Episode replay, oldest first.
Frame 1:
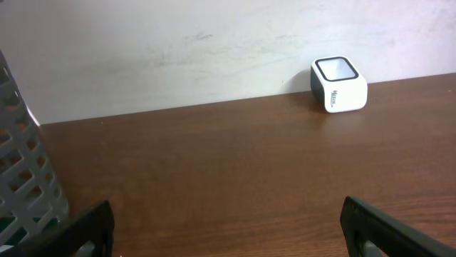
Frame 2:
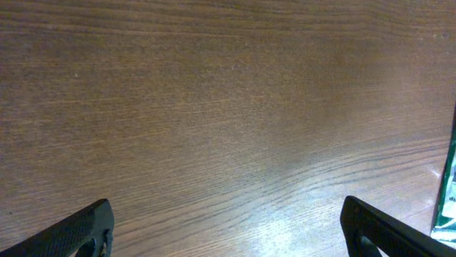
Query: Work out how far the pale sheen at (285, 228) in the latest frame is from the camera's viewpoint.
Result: 23.9 centimeters.
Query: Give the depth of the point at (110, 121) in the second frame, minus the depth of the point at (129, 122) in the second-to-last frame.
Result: -42.7 centimeters.
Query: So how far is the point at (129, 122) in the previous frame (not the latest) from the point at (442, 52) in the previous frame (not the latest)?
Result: 81.2 centimeters.
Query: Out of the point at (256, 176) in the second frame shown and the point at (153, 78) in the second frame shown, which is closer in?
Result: The point at (153, 78) in the second frame shown.
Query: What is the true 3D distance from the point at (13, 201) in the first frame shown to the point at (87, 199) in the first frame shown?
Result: 16.2 centimeters.
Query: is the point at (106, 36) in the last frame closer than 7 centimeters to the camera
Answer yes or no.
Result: No.
